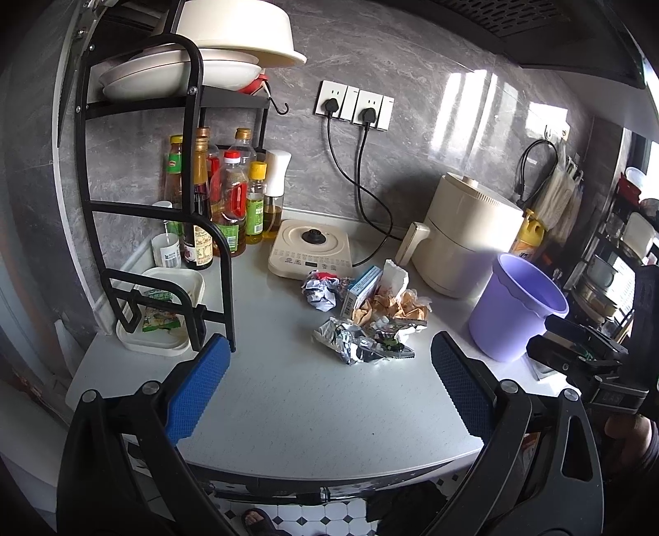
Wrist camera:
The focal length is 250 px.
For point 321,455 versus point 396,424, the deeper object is point 396,424.
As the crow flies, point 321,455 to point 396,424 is 11 cm.
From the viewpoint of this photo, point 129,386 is 23 cm away.
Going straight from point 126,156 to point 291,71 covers 40 cm.
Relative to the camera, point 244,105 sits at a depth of 30 cm.
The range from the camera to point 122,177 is 27 cm.
